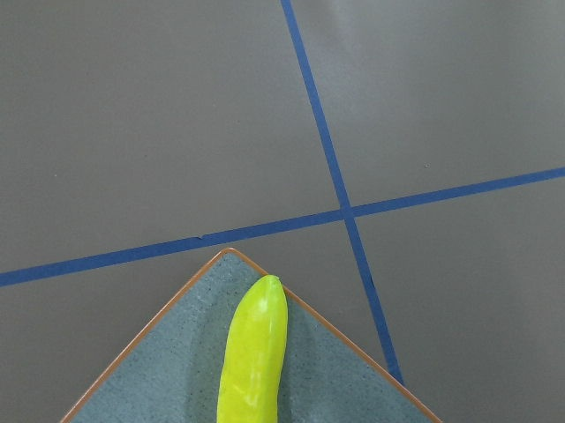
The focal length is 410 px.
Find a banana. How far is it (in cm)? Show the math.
Position in the image: (256, 344)
Endpoints: (226, 346), (283, 353)
Apparent size = √((283 − 226)² + (353 − 346)²) = 57 px
True size ≈ 3.6 cm
Depth = focal length × true size ÷ apparent size = 410 × 3.6 ÷ 57 = 25.9 cm
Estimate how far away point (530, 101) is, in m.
0.467
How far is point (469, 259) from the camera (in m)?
0.393
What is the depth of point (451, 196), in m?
0.409
